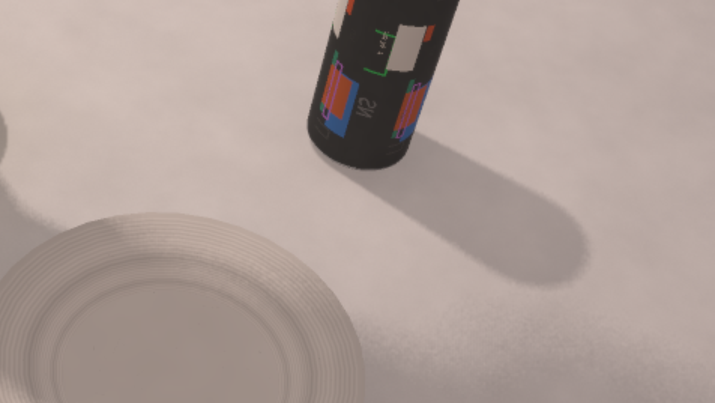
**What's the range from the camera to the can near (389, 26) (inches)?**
About 22.4 in

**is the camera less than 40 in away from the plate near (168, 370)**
Yes

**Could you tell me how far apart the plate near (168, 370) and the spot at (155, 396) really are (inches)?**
About 0.5 in

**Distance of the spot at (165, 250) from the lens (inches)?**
About 22.0 in

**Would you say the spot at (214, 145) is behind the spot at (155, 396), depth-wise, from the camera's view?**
Yes

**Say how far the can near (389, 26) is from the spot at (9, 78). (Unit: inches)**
About 7.6 in

